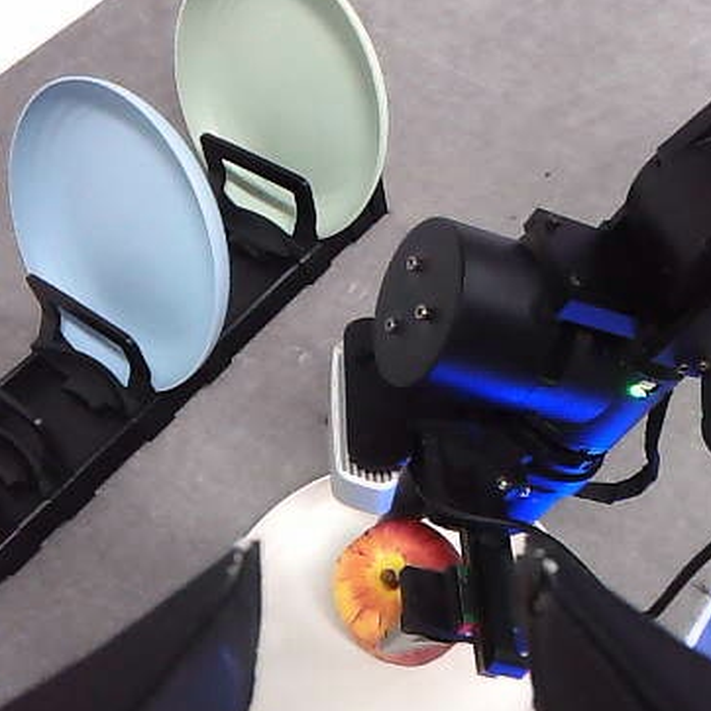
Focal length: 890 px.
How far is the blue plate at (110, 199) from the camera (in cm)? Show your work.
Real size ≈ 18.1 cm
Opposite edges: (17, 123), (225, 312)
Size in pixels = sqrt((225 - 17)^2 + (312 - 123)^2) = 281 px
Depth = focal length * real size / size in pixels = 890 * 18.1 / 281 = 57.3 cm
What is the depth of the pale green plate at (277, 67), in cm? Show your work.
Real size ≈ 18.1 cm
Opposite edges: (185, 2), (384, 153)
Size in pixels = sqrt((384 - 185)^2 + (153 - 2)^2) = 250 px
Depth = focal length * real size / size in pixels = 890 * 18.1 / 250 = 64.4 cm
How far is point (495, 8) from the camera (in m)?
0.84
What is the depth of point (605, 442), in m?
0.33
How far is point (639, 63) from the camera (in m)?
0.77
